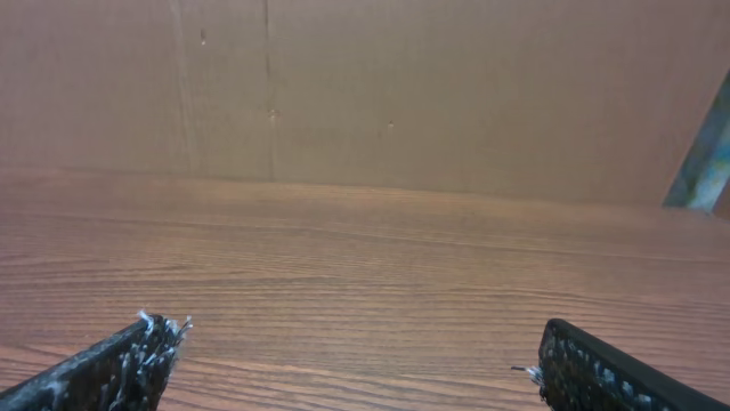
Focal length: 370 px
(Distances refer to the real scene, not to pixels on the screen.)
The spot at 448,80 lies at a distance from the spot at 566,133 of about 20.1 cm.
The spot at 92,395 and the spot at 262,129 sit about 57.0 cm from each other.
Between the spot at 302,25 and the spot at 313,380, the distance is 46.9 cm.
